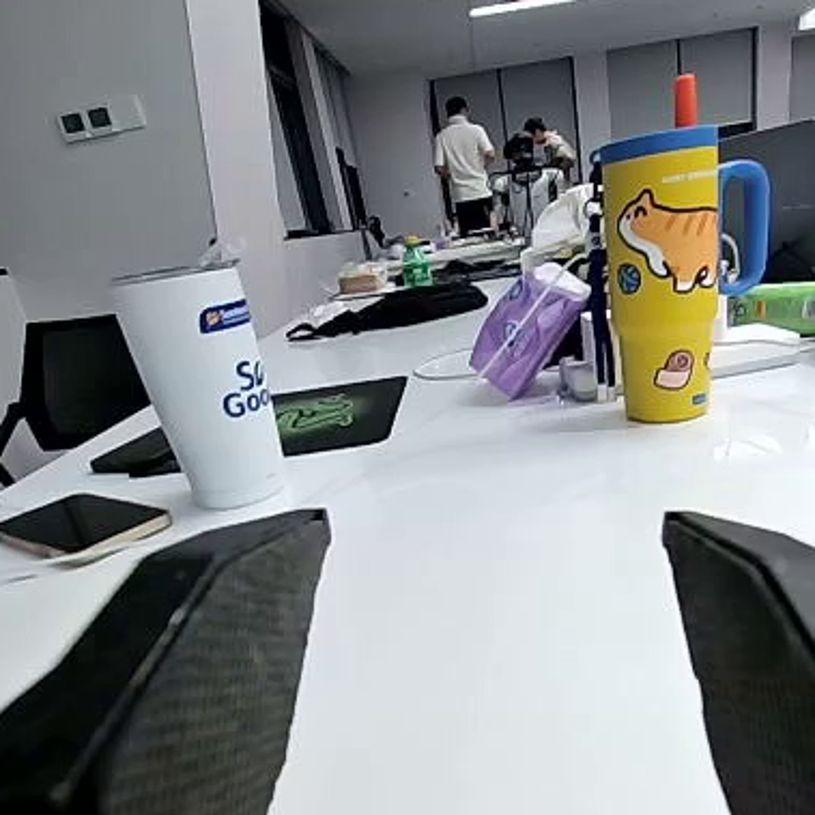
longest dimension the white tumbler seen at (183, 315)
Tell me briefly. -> 164 mm.
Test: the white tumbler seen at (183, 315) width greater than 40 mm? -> yep
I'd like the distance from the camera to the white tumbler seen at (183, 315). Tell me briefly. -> 422 mm from the camera.
